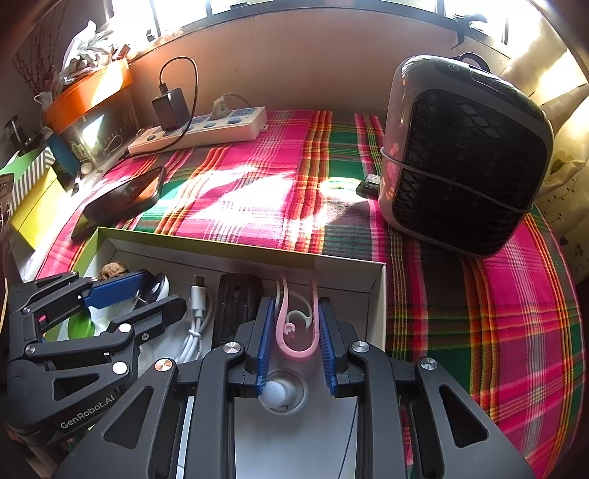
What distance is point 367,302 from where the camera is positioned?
0.132 m

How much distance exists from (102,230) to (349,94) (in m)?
0.407

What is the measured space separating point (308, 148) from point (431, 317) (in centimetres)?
22.0

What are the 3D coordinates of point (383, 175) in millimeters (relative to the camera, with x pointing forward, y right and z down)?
(148, 64, -51)

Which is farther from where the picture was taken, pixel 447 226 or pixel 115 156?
pixel 115 156

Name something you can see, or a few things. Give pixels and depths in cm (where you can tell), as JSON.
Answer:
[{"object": "white USB cable", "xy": [197, 317]}, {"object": "space heater", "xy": [463, 154], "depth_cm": 9.0}, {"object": "pink U-shaped ear hook", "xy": [297, 353], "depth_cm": 10.2}]

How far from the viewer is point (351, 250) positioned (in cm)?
16.0

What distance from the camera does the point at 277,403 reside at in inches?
3.14

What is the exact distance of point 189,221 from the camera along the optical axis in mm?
192

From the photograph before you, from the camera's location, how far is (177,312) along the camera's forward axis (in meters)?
0.126

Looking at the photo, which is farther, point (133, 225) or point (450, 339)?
point (133, 225)

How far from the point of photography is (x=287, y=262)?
4.94 inches

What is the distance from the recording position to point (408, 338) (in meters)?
0.118

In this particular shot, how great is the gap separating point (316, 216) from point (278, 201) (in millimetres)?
38

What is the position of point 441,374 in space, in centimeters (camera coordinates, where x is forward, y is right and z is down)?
(5.7, 5.1, 4.4)

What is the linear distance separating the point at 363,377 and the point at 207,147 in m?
0.319

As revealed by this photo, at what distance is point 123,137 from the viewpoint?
0.385m
